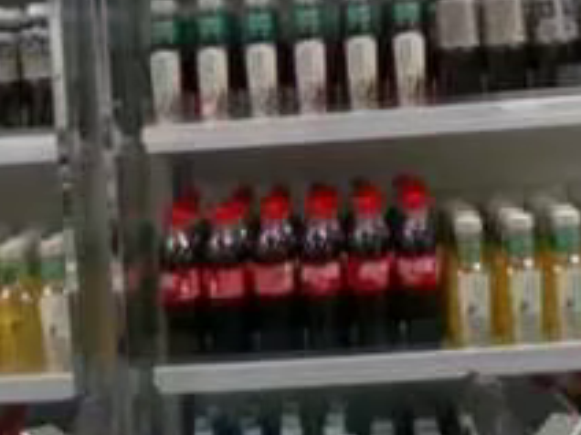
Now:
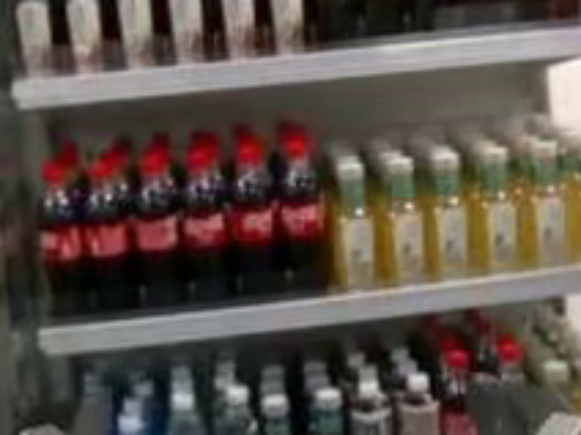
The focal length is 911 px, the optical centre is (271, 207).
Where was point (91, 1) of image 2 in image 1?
[221, 52]
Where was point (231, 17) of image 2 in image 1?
[354, 71]
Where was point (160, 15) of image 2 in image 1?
[285, 66]
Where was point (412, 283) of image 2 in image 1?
[529, 341]
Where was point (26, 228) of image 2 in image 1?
[147, 267]
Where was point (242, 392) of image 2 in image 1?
out of view
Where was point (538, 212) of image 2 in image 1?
out of view
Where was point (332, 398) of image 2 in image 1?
out of view
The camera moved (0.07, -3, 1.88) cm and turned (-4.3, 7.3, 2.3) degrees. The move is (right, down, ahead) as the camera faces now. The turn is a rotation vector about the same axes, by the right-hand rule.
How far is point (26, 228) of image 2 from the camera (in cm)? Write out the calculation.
Match in image 1: (147, 267)
Lens distortion: small
With the camera's turn undone = (147, 267) rotated by (4.3, -7.3, -2.3) degrees = (28, 207)
Shift in y = 207 - 228 = -21 px
Pixels from centre = 207 - 207 = 0 px
Depth = (focal length · move down - pixels from centre · move ahead) / shift = (911 · (-3) - 0 · 1.88) / (-21) = (-2733 - 0) / (-21) = -2733 / (-21) = 130.1 cm
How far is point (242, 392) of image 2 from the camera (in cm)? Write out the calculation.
Match in image 1: out of view, so can't triangulate
Estimated depth ≈ 133.2 cm
